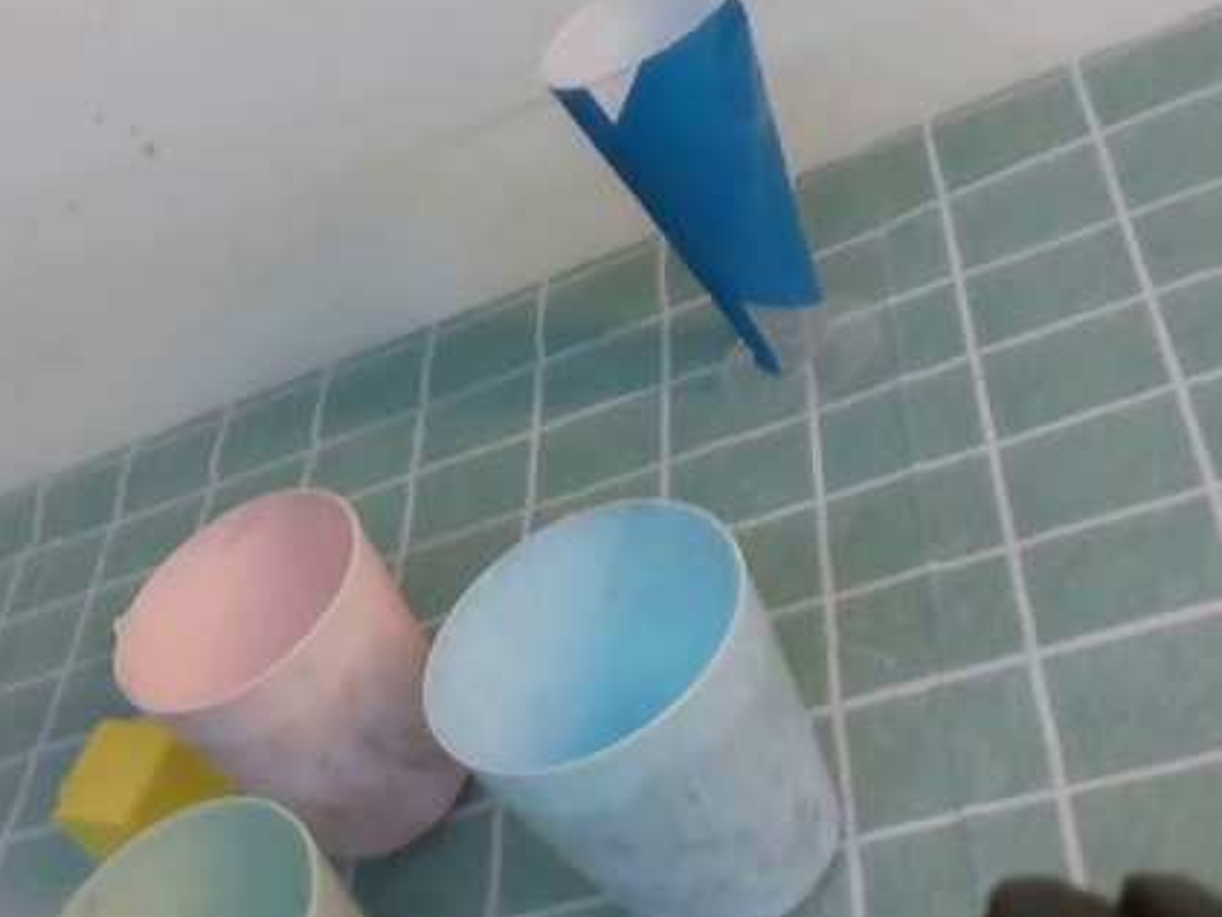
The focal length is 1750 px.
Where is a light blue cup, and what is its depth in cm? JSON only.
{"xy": [605, 683], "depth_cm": 43.3}
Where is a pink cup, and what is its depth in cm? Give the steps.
Location: (303, 712)
Endpoints: (174, 552), (464, 776)
Apparent size = √((464 - 174)² + (776 - 552)²) = 366 px
Real size ≈ 10.4 cm
Distance = focal length × real size / apparent size = 1750 × 10.4 / 366 = 49.7 cm
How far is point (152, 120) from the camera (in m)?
0.64
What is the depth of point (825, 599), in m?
0.46
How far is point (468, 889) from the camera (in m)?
0.45
